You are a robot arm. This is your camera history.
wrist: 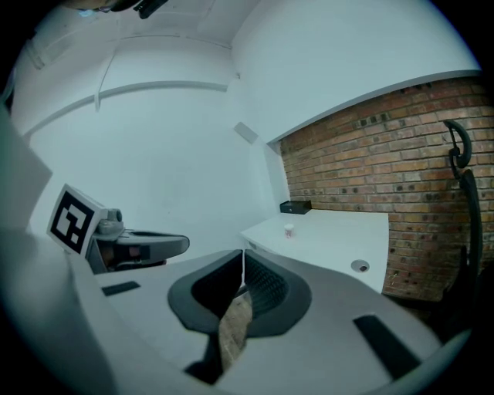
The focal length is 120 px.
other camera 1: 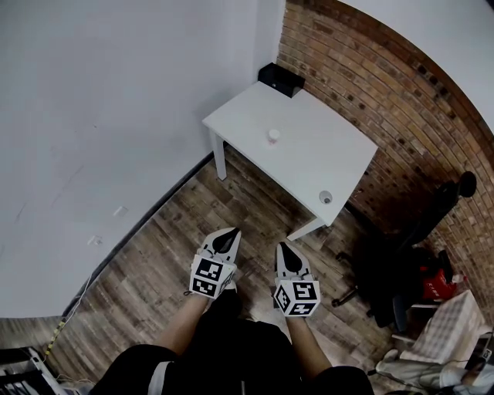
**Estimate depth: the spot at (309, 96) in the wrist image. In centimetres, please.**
55

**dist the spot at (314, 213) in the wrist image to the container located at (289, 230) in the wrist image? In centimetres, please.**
40

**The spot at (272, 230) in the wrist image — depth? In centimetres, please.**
73

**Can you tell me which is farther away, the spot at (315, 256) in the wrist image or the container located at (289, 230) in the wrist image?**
container located at (289, 230) in the wrist image

